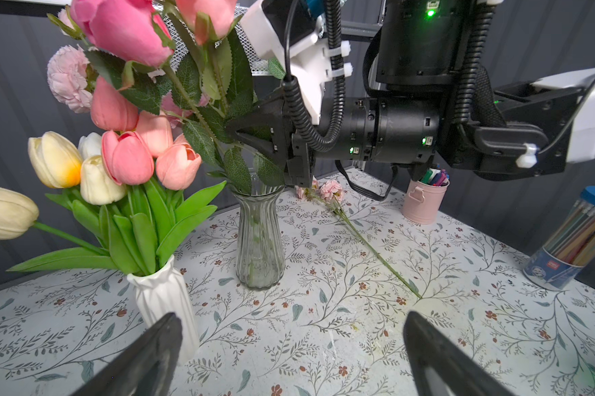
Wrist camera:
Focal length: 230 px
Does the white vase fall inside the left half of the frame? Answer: yes
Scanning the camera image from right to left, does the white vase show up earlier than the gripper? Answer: no
